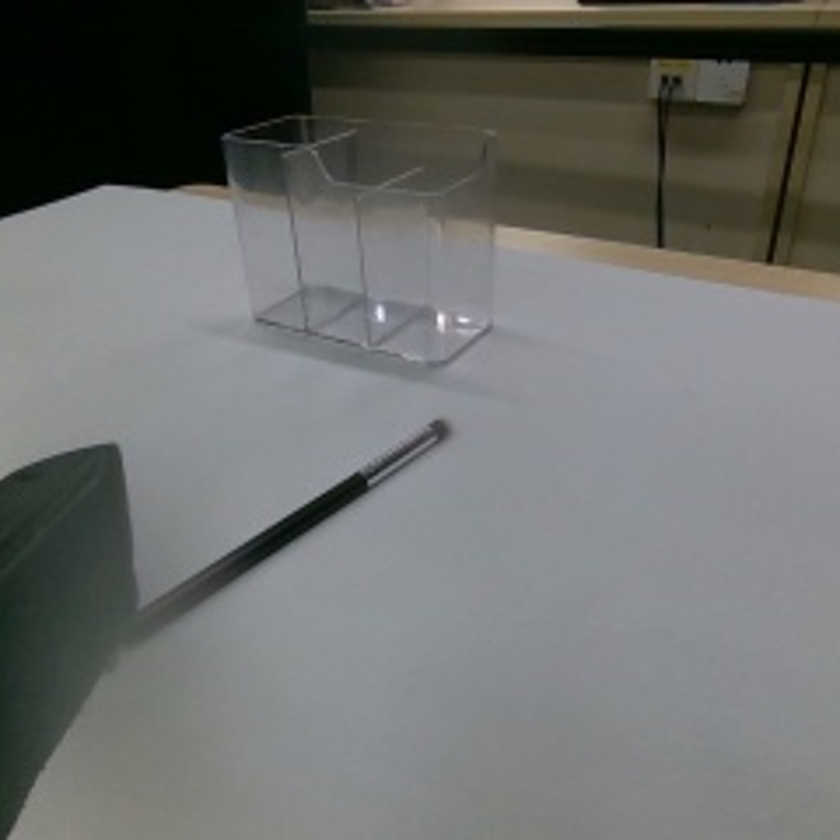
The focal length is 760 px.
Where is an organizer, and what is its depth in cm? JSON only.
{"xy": [362, 194], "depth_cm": 34.2}
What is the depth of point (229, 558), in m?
0.254
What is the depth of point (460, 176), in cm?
37.1
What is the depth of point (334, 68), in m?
1.694
